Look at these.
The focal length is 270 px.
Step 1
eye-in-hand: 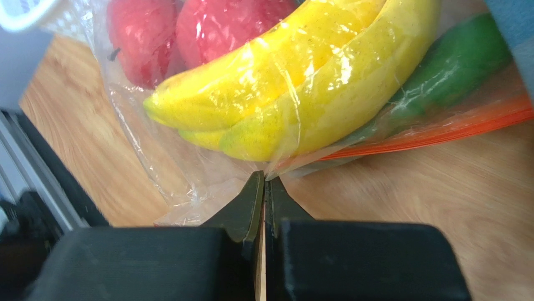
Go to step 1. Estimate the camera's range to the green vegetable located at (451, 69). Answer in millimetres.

107 mm

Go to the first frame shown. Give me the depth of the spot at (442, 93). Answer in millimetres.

110 mm

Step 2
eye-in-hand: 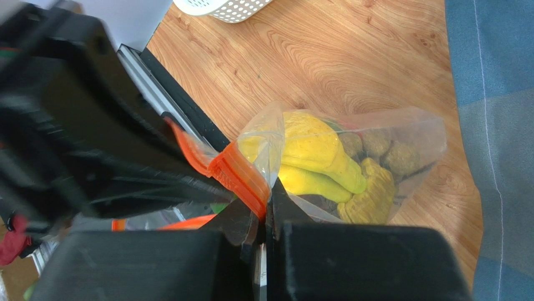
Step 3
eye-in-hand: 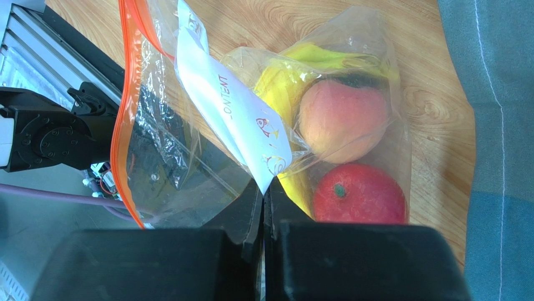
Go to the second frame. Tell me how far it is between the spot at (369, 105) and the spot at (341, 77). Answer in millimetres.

54 mm

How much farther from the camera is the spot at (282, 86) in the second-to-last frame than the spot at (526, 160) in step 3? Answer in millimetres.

242 mm

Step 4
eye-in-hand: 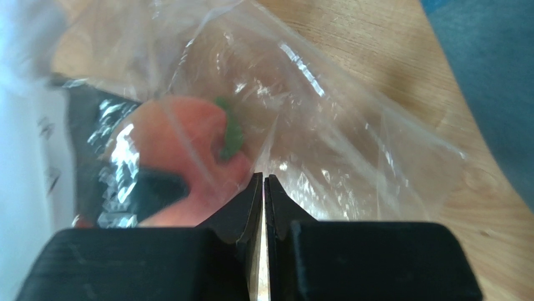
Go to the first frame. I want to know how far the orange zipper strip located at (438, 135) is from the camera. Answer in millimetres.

127 mm

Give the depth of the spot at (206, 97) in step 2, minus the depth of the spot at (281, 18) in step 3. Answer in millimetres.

178 mm

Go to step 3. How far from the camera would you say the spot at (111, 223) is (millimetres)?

420 mm

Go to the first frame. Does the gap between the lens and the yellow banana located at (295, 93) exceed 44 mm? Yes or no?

yes

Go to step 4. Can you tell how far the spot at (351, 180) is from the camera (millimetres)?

140 mm

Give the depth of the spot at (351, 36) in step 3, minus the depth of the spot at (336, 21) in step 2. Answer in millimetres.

-104 mm

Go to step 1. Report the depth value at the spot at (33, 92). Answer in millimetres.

386 mm

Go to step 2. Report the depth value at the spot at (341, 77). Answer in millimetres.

359 mm

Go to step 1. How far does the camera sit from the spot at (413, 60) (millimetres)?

106 mm

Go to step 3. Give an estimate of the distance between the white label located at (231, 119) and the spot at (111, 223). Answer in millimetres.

404 mm

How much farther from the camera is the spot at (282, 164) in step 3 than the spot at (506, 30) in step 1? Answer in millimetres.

35 mm

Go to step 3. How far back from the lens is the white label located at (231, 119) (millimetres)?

110 mm

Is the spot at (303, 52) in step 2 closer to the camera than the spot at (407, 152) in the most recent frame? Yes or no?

no

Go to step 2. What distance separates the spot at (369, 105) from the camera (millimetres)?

342 mm

